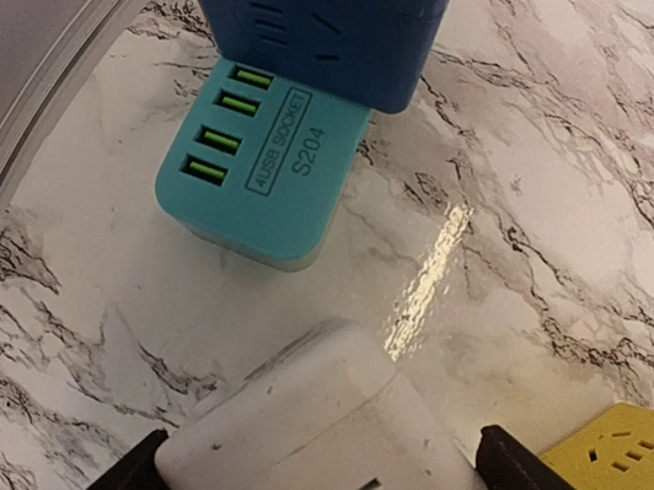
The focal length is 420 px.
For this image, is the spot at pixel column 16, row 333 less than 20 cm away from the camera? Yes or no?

Yes.

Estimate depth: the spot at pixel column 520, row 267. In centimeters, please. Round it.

14 cm.

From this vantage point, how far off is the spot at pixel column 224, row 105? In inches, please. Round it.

4 in.

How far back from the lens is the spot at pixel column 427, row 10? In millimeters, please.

66 mm.

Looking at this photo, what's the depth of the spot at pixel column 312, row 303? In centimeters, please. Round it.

13 cm.

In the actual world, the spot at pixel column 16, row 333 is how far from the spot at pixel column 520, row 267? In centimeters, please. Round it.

19 cm.

